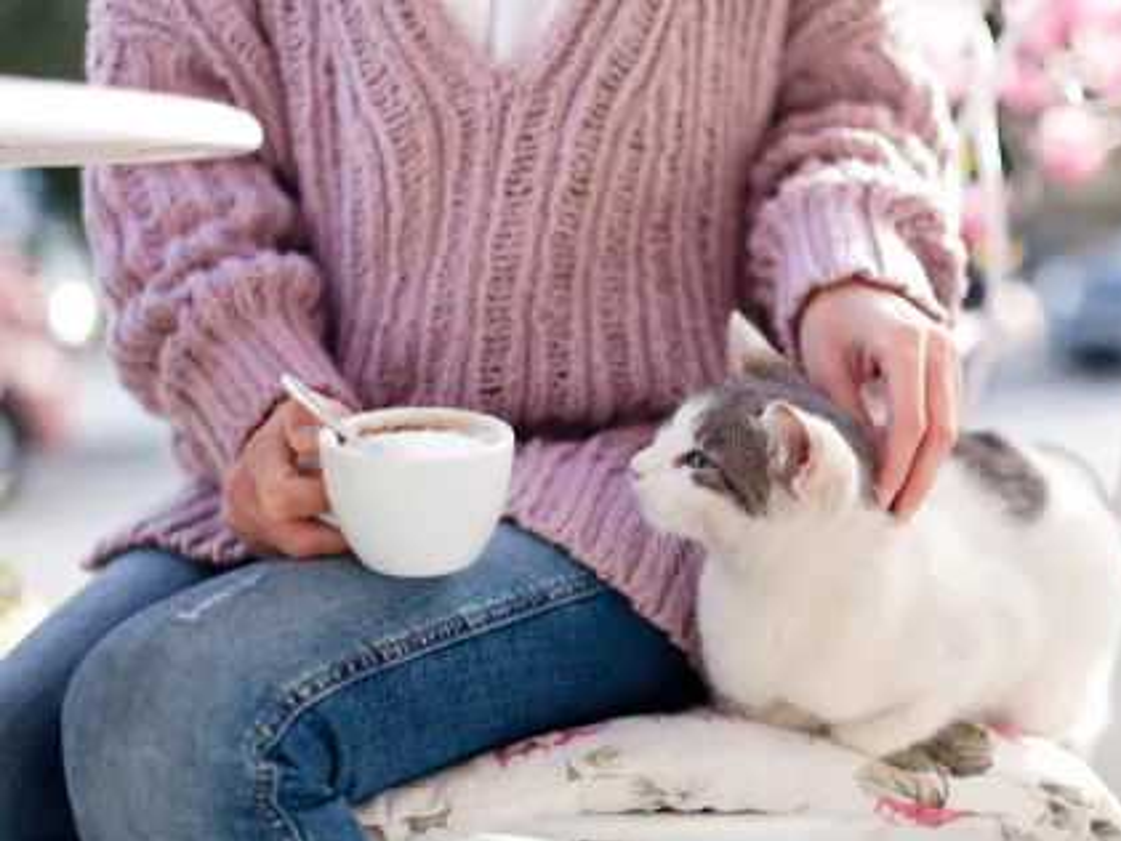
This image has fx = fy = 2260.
need distance the metal spoon at pixel (x=326, y=413) to the white ceramic mug at pixel (x=419, y=493) 6.8cm
What's the camera's distance to the metal spoon at pixel (x=326, y=413)? 109.6cm
Depth of the white ceramic mug at pixel (x=419, y=493) from the viewer? 106.8cm
The spot at pixel (x=797, y=43) from the spot at pixel (x=890, y=562), distance? 33.0cm
How far does the floral cushion at pixel (x=762, y=786) lie from the point of view of this shot? 117.1cm
From where this photo was taken, how far away is the cat at pixel (x=882, y=576)? 118.0cm
